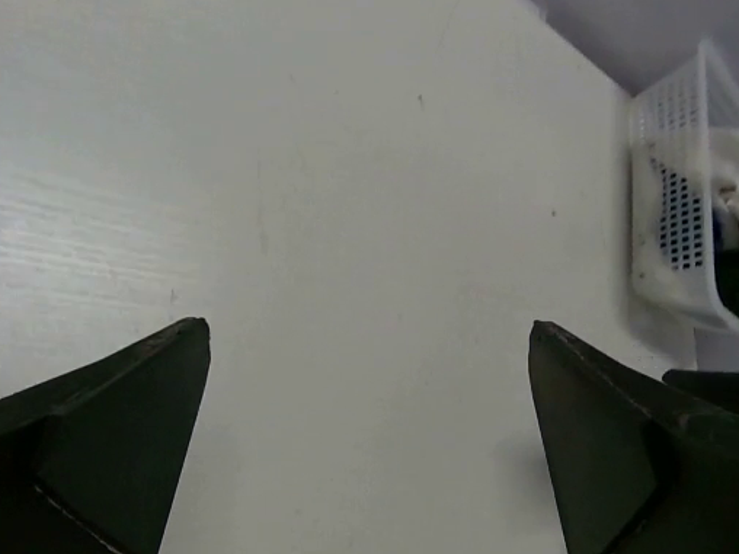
<question>Need to know the nearer one: the point at [380, 263] or the point at [563, 314].</question>
<answer>The point at [380, 263].</answer>
<question>Need to know the nearer one: the point at [447, 259] or the point at [204, 34].</question>
<answer>The point at [204, 34].</answer>
<question>Need to know the nearer one: the point at [505, 253] or the point at [156, 101].</question>
<answer>The point at [156, 101].</answer>
<question>Taking depth into account, what's the distance between the point at [563, 314] and the point at [447, 259]? Give it in meters.</question>
<answer>0.182 metres.</answer>
